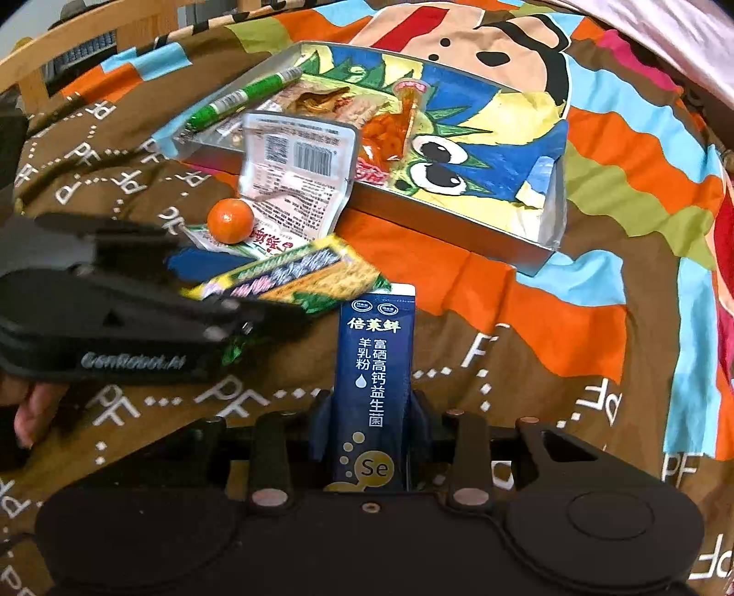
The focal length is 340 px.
What's the spatial distance between the patterned blanket at [528, 321] and the spot at pixel [495, 307]? Reply in plain English.

I get 0.9in.

Camera-to-patterned blanket at [528, 321] range? Reply in plain English.

Around 7.5in.

For this image, determine the depth of the spot at pixel [495, 307]. Reply in plain English.

Its depth is about 8.0in.

